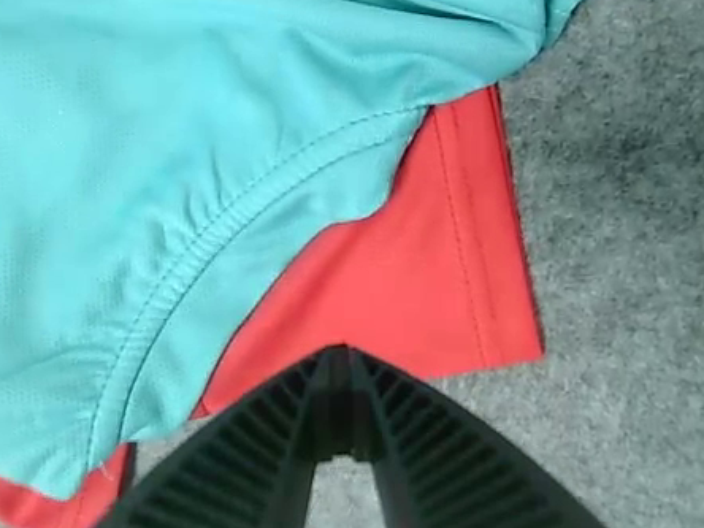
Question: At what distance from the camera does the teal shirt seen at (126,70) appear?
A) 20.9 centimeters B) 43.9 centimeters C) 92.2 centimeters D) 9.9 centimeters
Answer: A)

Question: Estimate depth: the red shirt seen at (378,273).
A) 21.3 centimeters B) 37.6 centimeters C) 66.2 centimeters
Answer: A)

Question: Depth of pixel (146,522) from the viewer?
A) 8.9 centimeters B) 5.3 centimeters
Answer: A)

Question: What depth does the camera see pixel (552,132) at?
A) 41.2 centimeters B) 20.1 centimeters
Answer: B)

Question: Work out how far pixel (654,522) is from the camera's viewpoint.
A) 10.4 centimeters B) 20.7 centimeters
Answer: B)

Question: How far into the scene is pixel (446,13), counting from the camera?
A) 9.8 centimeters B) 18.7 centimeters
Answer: B)

